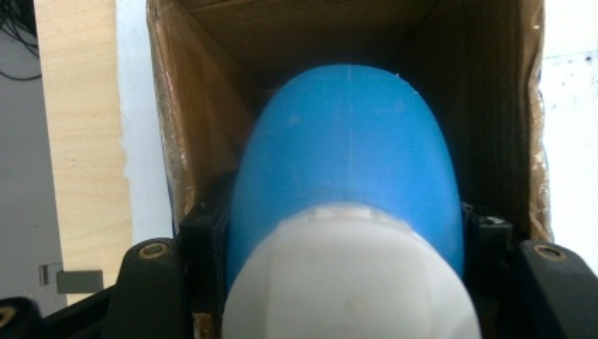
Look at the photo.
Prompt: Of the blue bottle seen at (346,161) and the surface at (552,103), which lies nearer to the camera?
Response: The blue bottle seen at (346,161)

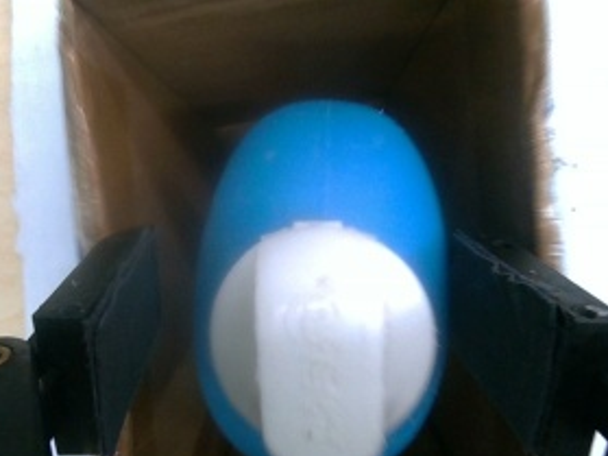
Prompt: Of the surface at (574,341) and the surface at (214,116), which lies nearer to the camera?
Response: The surface at (574,341)

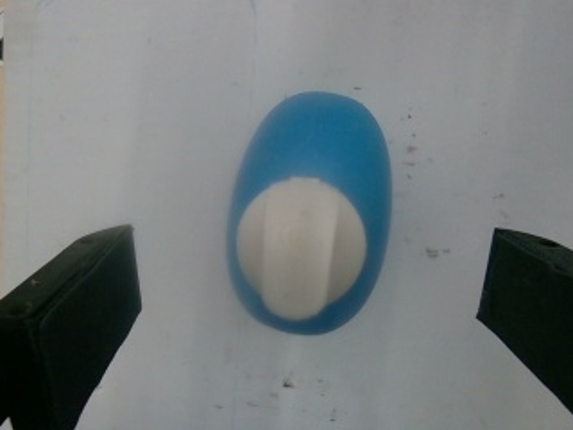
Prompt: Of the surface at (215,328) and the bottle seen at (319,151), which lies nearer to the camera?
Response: The bottle seen at (319,151)

